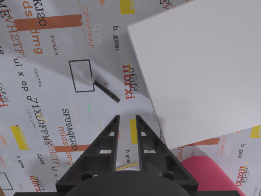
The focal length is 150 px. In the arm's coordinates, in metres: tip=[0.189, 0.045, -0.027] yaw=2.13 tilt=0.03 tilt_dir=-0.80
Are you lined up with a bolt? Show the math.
Bolt: at (103, 89)
Where the gripper would land: (128, 102)
Offset right in the image: about -0.028 m
Offset up in the image: about 0.019 m
Image right, in the arm's axes = (cos(yaw), sin(yaw)) = (cos(2.13), sin(2.13)) = (-0.531, 0.848)
Image up, in the arm's axes = (-sin(yaw), cos(yaw)) = (-0.848, -0.531)
Move = offset right * image right + offset up * image up = -0.028 * (-0.531, 0.848) + 0.019 * (-0.848, -0.531) = (-0.001, -0.034) m
Goal = tip + move = (0.189, 0.045) + (-0.001, -0.034) = (0.188, 0.011) m
Distance to move = sqrt((-0.001)^2 + (-0.034)^2) = 0.034 m
Lined up (within 0.02 m)? 0.034 >= 0.02, so no
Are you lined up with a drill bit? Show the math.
Drill bit: at (127, 166)
Where the gripper would land: (128, 102)
Offset right in the image: about -0.002 m
Offset up in the image: about -0.099 m
Image right, in the arm's axes = (cos(yaw), sin(yaw)) = (cos(2.13), sin(2.13)) = (-0.531, 0.848)
Image up, in the arm's axes = (-sin(yaw), cos(yaw)) = (-0.848, -0.531)
Move = offset right * image right + offset up * image up = -0.002 * (-0.531, 0.848) + (-0.099) * (-0.848, -0.531) = (0.085, 0.051) m
Goal = tip + move = (0.189, 0.045) + (0.085, 0.051) = (0.274, 0.096) m
Distance to move = sqrt(0.085^2 + 0.051^2) = 0.099 m
Lined up (within 0.02 m)? 0.099 >= 0.02, so no
